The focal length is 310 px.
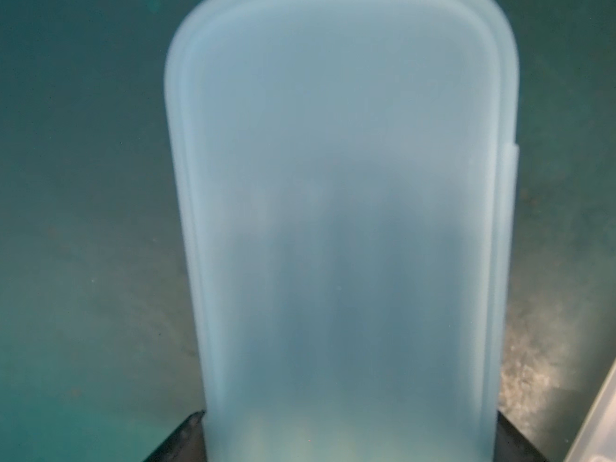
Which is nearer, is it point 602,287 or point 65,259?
point 602,287

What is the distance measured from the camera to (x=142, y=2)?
0.278ft

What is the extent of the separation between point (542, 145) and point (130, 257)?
0.384 ft

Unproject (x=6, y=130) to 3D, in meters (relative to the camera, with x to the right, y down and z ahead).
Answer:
(-0.083, -0.027, 0.101)

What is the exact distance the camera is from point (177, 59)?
84mm

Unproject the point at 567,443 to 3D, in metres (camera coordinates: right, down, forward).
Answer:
(0.078, 0.059, 0.084)

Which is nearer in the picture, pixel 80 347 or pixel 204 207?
pixel 204 207

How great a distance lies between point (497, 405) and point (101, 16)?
14.5 centimetres

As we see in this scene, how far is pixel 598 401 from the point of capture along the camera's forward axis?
0.079 metres

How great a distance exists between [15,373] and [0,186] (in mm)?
61

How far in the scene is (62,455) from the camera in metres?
0.127

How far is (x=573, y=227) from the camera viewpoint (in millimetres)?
72

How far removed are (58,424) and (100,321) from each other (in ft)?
0.147

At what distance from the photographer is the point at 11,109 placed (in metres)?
0.100

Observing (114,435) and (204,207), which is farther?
(114,435)

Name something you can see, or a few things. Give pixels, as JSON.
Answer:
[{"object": "light blue case", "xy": [345, 224]}]

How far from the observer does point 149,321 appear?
10.6 cm

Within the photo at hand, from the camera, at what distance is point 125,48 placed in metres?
0.088
